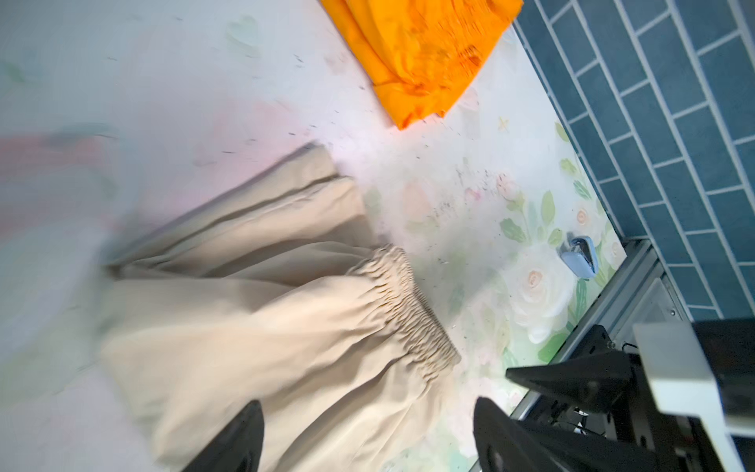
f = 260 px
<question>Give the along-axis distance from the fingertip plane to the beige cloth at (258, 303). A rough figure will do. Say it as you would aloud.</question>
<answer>Twelve centimetres.</answer>
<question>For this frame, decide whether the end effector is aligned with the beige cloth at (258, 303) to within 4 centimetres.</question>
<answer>No.</answer>
